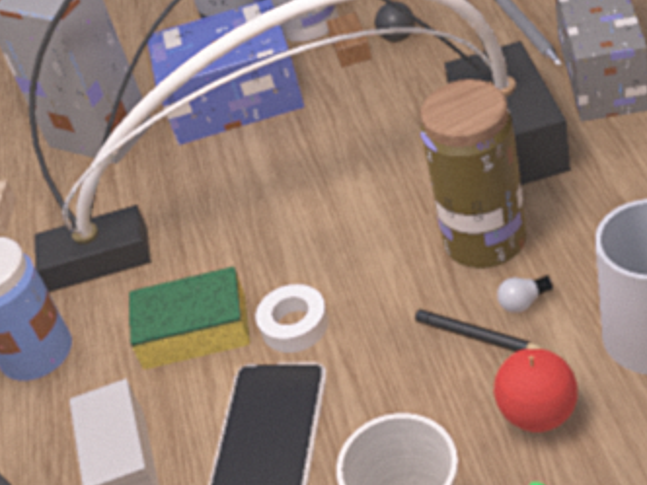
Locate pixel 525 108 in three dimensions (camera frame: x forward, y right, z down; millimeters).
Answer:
(1035, 176, -117)

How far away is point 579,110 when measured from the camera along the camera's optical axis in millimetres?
1092

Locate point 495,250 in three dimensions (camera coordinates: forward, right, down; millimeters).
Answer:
(978, 142, 6)

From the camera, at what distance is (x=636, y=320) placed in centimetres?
85.2

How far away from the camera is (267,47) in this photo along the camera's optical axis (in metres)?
1.157

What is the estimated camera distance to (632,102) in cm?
108.6

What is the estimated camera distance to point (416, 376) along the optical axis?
0.936 metres

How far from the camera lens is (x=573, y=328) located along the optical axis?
0.937 m

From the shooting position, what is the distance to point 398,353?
956mm

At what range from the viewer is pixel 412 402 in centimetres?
92.0

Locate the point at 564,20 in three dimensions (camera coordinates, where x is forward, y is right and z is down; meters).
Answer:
(1.103, 0.225, -0.207)

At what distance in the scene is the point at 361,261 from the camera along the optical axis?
103.6cm
